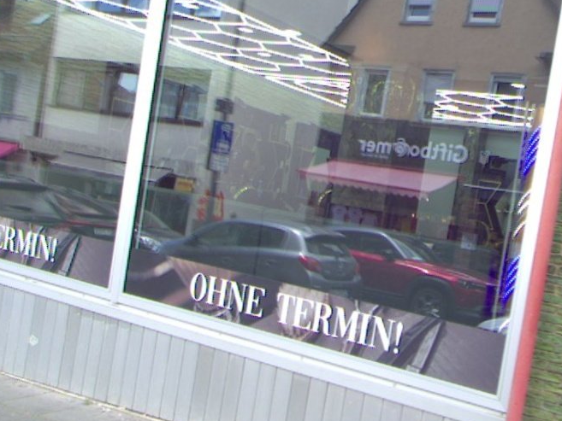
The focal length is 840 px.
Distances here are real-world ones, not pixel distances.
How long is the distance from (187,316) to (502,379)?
2.15 meters

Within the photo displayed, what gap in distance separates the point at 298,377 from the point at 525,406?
1436mm

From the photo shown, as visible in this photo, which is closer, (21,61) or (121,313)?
(121,313)

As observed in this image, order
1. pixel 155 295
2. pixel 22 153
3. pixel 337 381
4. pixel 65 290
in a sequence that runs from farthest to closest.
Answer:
pixel 22 153
pixel 65 290
pixel 155 295
pixel 337 381

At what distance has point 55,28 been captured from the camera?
388 inches

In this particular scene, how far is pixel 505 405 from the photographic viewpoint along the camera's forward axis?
416 cm

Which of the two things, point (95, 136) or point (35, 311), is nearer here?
point (35, 311)

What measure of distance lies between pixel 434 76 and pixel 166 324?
5977mm

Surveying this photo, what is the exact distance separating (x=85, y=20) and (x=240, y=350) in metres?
6.15

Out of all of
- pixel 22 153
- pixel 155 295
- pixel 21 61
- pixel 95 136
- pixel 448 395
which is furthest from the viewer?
pixel 22 153

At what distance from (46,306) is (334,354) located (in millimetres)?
2454

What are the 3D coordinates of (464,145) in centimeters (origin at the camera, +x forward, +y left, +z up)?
(1413, -311, 105)

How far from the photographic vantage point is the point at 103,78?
10.5m

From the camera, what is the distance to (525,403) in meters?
3.97

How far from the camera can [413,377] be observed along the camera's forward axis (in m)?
4.46

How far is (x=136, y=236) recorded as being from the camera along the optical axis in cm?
581

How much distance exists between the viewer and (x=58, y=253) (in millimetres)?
6178

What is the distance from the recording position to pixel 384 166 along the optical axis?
9810 millimetres

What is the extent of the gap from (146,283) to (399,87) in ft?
16.5

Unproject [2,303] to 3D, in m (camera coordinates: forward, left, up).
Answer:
(6.48, 2.07, -0.68)

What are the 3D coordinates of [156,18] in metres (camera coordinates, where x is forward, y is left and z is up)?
(5.79, 0.81, 1.23)

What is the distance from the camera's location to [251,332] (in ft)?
16.9

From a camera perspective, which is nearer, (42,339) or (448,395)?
(448,395)
